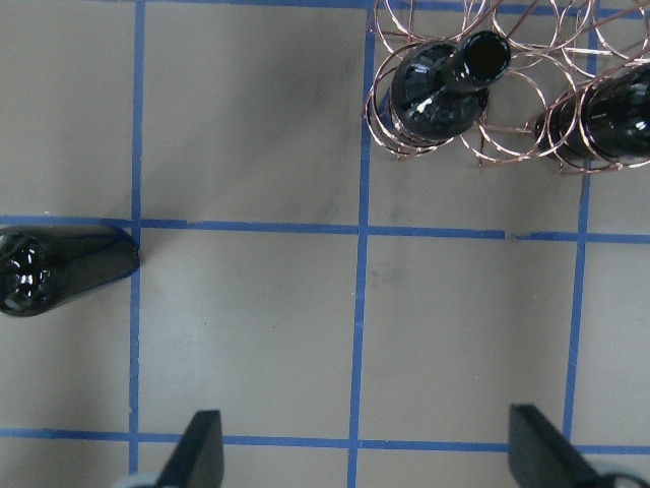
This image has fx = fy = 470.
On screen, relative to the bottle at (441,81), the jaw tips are lower.
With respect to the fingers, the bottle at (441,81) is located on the right.
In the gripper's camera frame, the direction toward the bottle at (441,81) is up.
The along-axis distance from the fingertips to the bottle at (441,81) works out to 16.1 cm.
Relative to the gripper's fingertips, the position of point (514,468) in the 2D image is lower.
